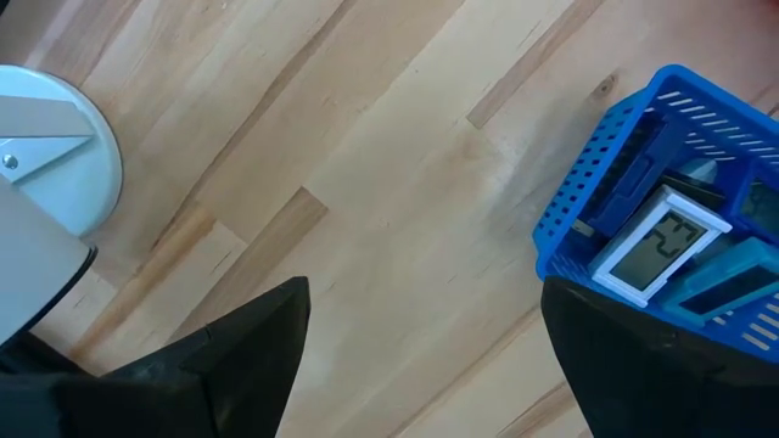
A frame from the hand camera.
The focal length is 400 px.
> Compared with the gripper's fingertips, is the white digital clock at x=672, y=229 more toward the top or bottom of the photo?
top
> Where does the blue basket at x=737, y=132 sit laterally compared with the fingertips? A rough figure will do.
157 mm right
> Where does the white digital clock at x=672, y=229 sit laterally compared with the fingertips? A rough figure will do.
137 mm right
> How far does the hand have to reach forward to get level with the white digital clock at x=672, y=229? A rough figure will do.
96 mm
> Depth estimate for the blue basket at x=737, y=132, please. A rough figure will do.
190 mm
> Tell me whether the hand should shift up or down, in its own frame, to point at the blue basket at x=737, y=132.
up
